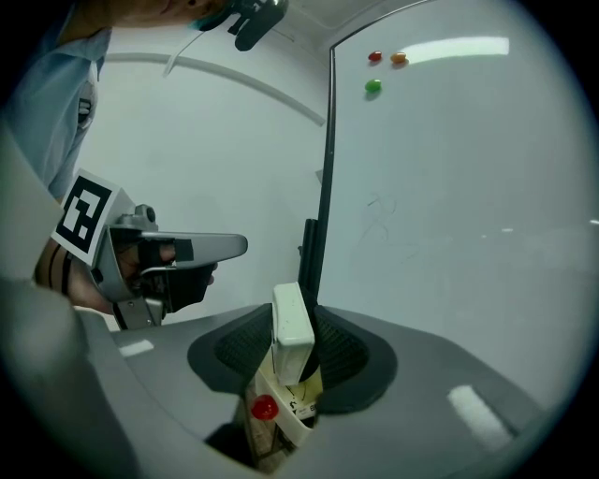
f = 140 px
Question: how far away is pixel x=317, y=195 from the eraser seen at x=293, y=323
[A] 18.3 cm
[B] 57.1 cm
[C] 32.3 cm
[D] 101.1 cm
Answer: [D] 101.1 cm

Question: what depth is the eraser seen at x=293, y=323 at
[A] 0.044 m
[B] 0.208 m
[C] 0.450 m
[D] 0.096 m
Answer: [D] 0.096 m

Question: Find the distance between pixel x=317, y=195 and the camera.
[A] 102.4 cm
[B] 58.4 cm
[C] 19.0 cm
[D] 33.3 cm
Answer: [A] 102.4 cm

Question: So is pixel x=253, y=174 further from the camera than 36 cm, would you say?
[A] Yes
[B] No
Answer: [A] Yes

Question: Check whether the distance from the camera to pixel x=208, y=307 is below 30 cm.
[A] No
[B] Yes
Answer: [A] No

